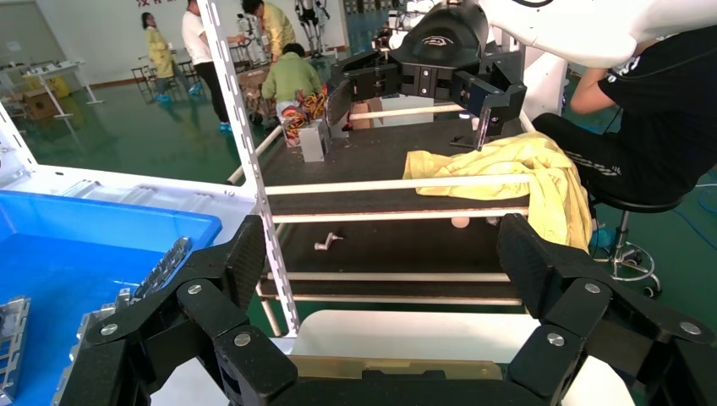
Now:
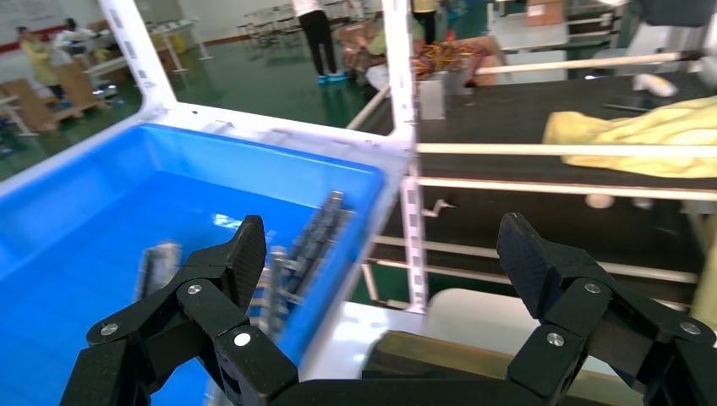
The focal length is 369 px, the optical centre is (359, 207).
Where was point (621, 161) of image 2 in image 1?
[456, 190]
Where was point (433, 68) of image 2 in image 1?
[311, 117]
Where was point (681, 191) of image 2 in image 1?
[499, 210]
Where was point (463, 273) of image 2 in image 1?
[351, 298]
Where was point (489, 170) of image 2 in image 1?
[358, 204]
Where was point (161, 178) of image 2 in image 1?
[18, 240]
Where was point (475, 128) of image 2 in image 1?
[349, 168]
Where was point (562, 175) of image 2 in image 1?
[415, 204]
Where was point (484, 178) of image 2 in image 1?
[354, 212]
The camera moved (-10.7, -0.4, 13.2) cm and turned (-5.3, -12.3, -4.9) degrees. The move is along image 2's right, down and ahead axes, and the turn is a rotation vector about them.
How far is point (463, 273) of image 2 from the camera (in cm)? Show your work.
In image 1: (351, 298)
Lens distortion: small
Corrected for the turn = (351, 298) rotated by (5.3, 12.3, 4.9) degrees = (424, 266)
Shift in x = 424 - 463 = -39 px
Pixels from centre = 424 - 359 = 65 px
Depth = (focal length × move right - pixels from centre × move ahead) / shift = (369 × (-10.7) - 65 × 13.2) / (-39) = (-3948.3 - 858) / (-39) = -4806.3 / (-39) = 123.2 cm
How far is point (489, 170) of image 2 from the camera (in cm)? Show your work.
In image 1: (358, 204)
Lens distortion: small
Corrected for the turn = (358, 204) rotated by (5.3, 12.3, 4.9) degrees = (440, 173)
Shift in x = 440 - 489 = -49 px
Pixels from centre = 440 - 359 = 81 px
Depth = (focal length × move right - pixels from centre × move ahead) / shift = (369 × (-10.7) - 81 × 13.2) / (-49) = (-3948.3 - 1069.2) / (-49) = -5017.5 / (-49) = 102.4 cm
